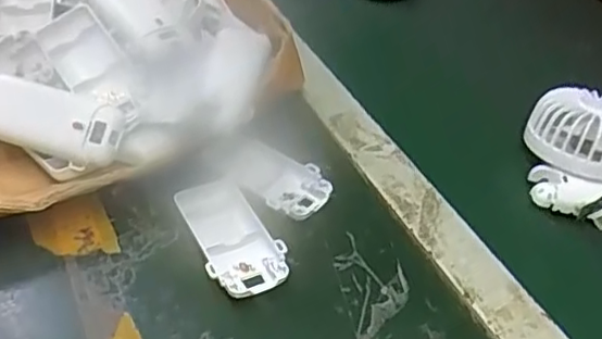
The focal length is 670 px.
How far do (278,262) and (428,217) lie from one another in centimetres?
12.0

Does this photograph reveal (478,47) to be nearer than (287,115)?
No

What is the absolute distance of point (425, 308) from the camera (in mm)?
430

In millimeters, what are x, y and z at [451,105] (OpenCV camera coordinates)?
(172, -73, 792)

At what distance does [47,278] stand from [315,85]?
0.858ft

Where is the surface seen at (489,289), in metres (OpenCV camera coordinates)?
(0.120, 0.077, 0.441)

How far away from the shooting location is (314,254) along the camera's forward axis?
1.476ft

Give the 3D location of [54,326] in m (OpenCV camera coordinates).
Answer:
(-0.144, 0.092, 0.383)

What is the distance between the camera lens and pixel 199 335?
1.288ft

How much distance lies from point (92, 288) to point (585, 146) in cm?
36.2

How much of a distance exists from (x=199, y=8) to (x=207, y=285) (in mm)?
218

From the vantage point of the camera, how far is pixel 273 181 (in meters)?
0.478

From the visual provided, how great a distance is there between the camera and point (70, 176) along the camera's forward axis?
1.449ft

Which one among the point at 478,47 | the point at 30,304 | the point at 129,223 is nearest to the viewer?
the point at 30,304

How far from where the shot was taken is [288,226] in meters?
0.458

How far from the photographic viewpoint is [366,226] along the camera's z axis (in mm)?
472

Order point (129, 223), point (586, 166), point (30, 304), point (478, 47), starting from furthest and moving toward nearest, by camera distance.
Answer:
point (478, 47) > point (586, 166) > point (129, 223) > point (30, 304)

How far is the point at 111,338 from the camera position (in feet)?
1.258

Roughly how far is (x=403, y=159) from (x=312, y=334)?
0.578 ft

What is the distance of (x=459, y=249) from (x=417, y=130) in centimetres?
35.8

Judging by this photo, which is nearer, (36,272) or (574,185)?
(36,272)

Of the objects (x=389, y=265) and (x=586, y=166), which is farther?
(x=586, y=166)

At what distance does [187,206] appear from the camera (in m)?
0.451
